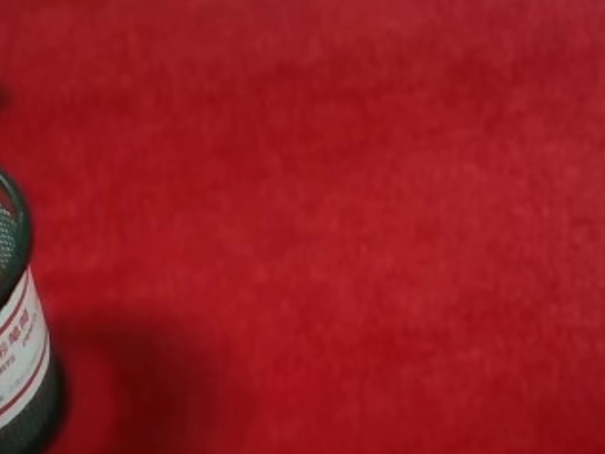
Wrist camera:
The spot at (x=222, y=340) or the spot at (x=366, y=101): which one is farther away from the camera?
the spot at (x=366, y=101)

Hey, which is nearer the camera, the spot at (x=410, y=16) or the spot at (x=2, y=375)?
the spot at (x=2, y=375)

The spot at (x=71, y=244) — depth? No need to be exact.
48 cm

How far does the spot at (x=499, y=73) lie from the point of view of this shot? No need to be exact.
55 cm

distance from camera to the spot at (x=310, y=185)? No need to be exact.
50 cm

